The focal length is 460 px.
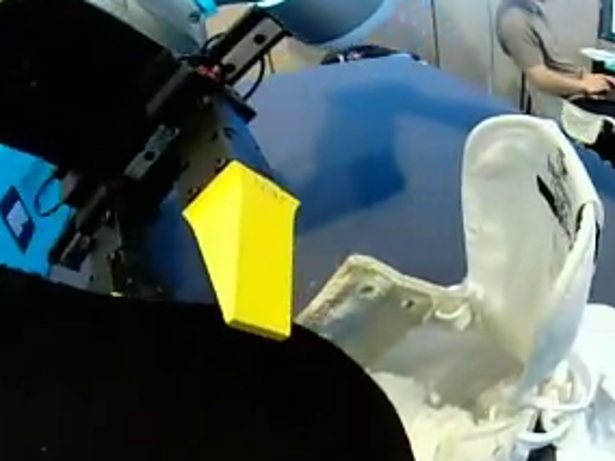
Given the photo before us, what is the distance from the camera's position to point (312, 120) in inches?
25.61

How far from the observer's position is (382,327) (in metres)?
0.160

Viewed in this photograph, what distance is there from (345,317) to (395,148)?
406 mm

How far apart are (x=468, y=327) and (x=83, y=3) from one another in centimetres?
18.0

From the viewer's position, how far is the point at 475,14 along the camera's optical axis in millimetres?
1909

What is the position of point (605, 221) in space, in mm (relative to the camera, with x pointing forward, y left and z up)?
(373, -282, 28)

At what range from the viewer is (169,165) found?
16.6 centimetres

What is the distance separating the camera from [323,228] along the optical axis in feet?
1.324

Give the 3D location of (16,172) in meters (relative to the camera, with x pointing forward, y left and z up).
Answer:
(0.403, 0.292, 0.078)

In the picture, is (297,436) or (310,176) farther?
(310,176)

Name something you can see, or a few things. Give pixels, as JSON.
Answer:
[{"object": "shoe", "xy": [527, 366]}, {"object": "insole", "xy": [9, 375]}]

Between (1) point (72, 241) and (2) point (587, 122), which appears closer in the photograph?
(1) point (72, 241)

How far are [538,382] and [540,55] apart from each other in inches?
75.90

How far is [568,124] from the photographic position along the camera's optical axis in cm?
167.0

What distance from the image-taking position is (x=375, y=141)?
0.555 metres

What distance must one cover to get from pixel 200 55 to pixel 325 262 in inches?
9.01

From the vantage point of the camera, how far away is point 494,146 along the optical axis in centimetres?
13.6
